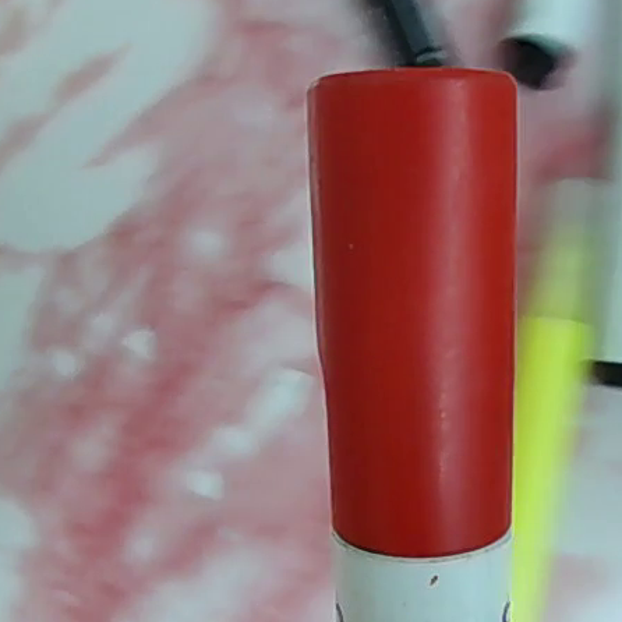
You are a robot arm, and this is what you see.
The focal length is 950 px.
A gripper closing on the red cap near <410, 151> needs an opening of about 1.5 centimetres.
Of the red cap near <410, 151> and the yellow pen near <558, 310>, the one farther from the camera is the yellow pen.
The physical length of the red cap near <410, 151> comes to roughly 3.7 centimetres.
